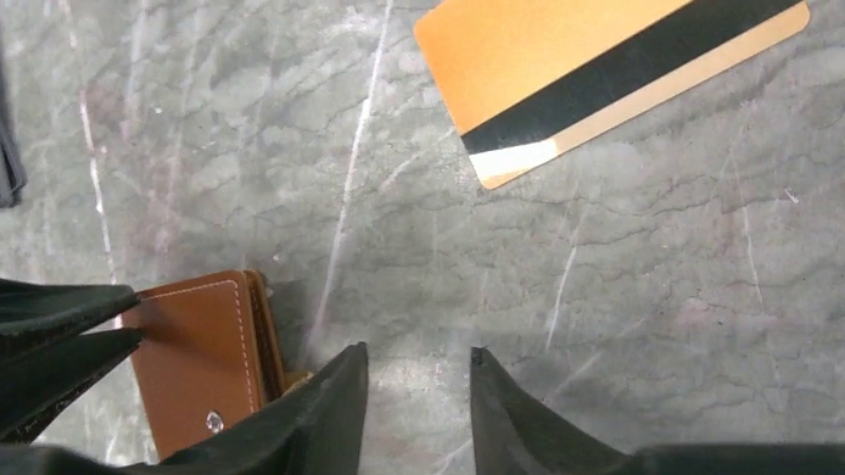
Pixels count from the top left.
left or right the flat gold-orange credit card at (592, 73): right
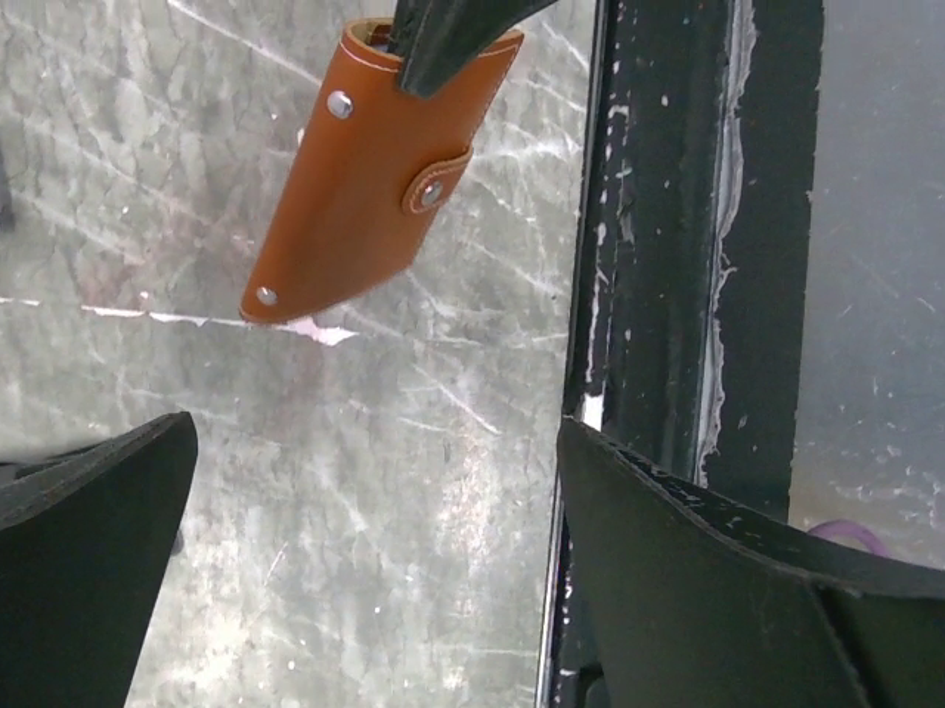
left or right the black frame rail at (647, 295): right
